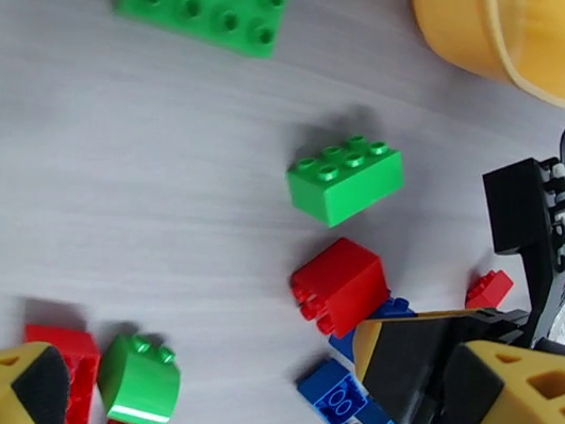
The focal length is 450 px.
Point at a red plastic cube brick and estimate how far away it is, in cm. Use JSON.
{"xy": [339, 287], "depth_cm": 21.6}
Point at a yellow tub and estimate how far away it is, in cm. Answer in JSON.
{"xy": [526, 12], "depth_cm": 28.3}
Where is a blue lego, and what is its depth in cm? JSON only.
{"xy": [330, 388], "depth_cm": 24.6}
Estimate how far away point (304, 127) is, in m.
0.217
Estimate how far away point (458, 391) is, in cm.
8.6
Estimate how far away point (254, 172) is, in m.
0.210
